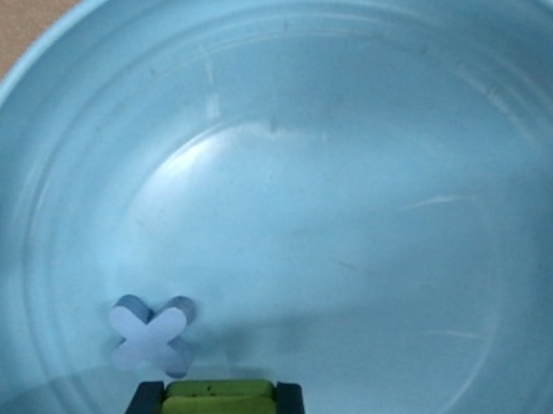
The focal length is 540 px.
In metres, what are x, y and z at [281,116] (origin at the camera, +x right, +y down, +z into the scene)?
(0.001, -0.025, 0.149)

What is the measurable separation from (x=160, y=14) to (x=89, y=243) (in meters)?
0.07

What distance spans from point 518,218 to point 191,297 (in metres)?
0.10

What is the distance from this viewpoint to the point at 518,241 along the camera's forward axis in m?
0.16

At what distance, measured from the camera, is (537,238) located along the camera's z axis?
15.6 centimetres

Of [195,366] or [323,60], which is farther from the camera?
[195,366]

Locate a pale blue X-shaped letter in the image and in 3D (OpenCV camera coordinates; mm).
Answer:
(150, 334), at (-38, 38, 158)

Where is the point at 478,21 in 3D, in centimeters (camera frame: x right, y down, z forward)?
(4.7, -4.4, 13.0)

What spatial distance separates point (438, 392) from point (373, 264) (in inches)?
1.90

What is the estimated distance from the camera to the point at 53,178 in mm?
148

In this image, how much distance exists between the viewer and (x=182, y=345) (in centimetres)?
16.4

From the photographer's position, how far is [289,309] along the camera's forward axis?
0.535ft

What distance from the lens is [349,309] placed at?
6.41 inches

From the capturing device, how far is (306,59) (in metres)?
0.14

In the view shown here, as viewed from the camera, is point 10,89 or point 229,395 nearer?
point 10,89

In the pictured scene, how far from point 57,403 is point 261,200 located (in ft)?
0.30

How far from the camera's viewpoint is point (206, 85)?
0.478 feet
